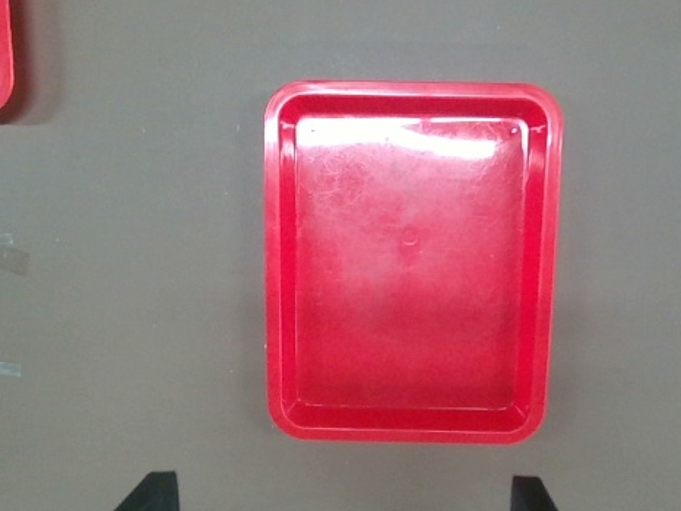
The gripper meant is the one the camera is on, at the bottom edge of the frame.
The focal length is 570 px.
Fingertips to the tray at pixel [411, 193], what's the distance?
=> Close to 15.7in.
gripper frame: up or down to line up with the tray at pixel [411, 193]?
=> It's up.
